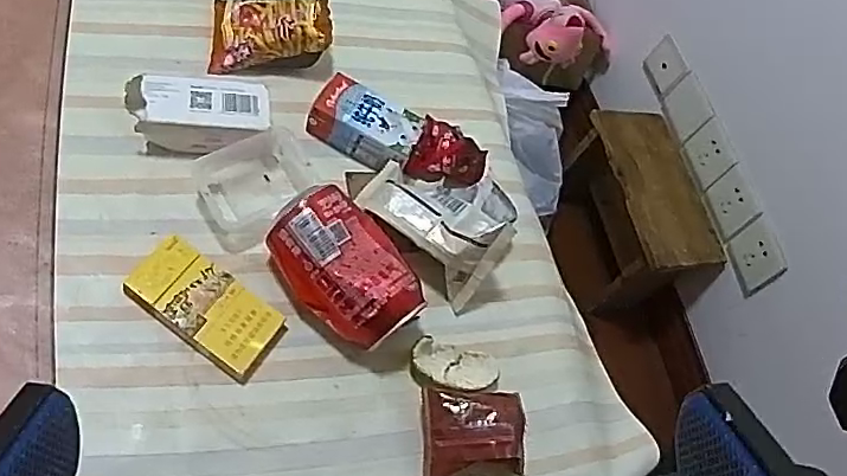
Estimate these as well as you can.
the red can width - 7.7 cm.
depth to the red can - 48.2 cm.
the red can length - 11.0 cm.
